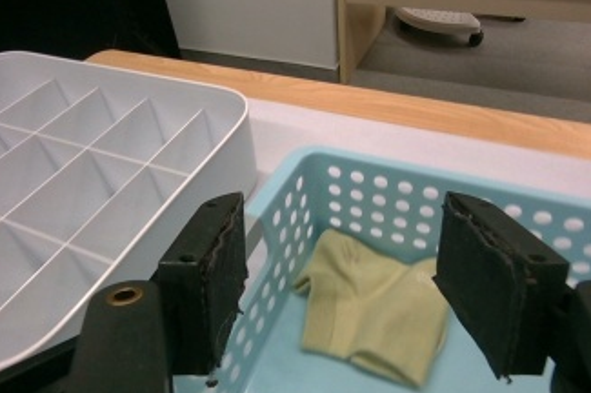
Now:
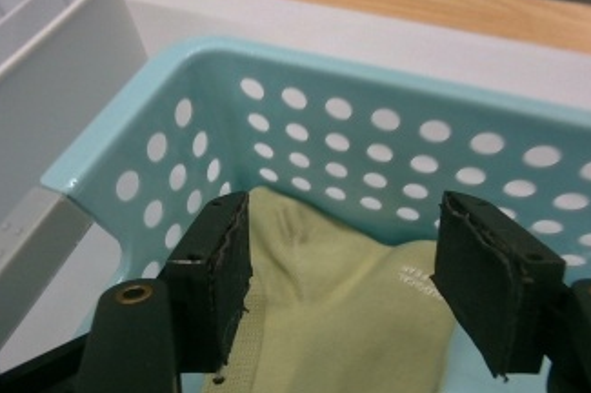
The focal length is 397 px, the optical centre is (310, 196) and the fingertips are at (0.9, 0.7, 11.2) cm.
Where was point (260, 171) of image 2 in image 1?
[331, 219]
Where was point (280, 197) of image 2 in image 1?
[343, 235]
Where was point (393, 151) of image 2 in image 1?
[409, 205]
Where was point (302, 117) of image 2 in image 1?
[360, 187]
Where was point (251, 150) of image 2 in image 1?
[327, 206]
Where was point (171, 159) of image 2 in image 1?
[292, 207]
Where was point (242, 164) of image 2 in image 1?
[321, 215]
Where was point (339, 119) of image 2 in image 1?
[380, 187]
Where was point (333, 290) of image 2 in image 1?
[375, 289]
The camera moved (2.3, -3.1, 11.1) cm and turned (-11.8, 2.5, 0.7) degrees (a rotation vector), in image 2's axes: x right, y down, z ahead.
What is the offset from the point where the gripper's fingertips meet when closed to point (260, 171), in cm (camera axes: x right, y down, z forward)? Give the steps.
Match in image 1: (331, 219)
Lens distortion: small
Without the rotation = (331, 219) rotated by (11.8, -2.5, -0.7) degrees = (313, 137)
Parallax in x = 313 - 260 = 53 px
Pixels from centre = 313 - 310 = 3 px
Depth = (focal length * move right - pixels from centre * move ahead) / parallax = (397 * 2.3 - 3 * 11.1) / 53 = (913.1 - 33.3) / 53 = 879.8 / 53 = 16.6 cm
Right of the camera = (x - centre x) * depth / focal length = (260 - 310) * 16.6 / 397 = -2.1 cm
Down from the camera = (y - centre y) * depth / focal length = (171 - 196) * 16.6 / 397 = -1.0 cm
From the fingertips = (right, down, depth) - fingertips = (-2.1, -1.0, 16.6) - (0.9, 0.7, 11.2) = (-3.0, -1.7, 5.4) cm
Is that point where the fingertips would close? no
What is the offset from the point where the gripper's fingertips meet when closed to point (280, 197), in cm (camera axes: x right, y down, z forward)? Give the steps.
Match in image 1: (343, 235)
Lens distortion: small
Without the rotation = (343, 235) rotated by (11.8, -2.5, -0.7) degrees = (326, 153)
Parallax in x = 326 - 280 = 46 px
Pixels from centre = 326 - 310 = 16 px
Depth = (focal length * move right - pixels from centre * move ahead) / parallax = (397 * 2.3 - 16 * 11.1) / 46 = (913.1 - 177.6) / 46 = 735.5 / 46 = 16.0 cm
Right of the camera = (x - centre x) * depth / focal length = (280 - 310) * 16.0 / 397 = -1.2 cm
Down from the camera = (y - centre y) * depth / focal length = (197 - 196) * 16.0 / 397 = 0.0 cm
From the fingertips = (right, down, depth) - fingertips = (-1.2, 0.0, 16.0) - (0.9, 0.7, 11.2) = (-2.1, -0.7, 4.8) cm
Is that point where the fingertips would close? no
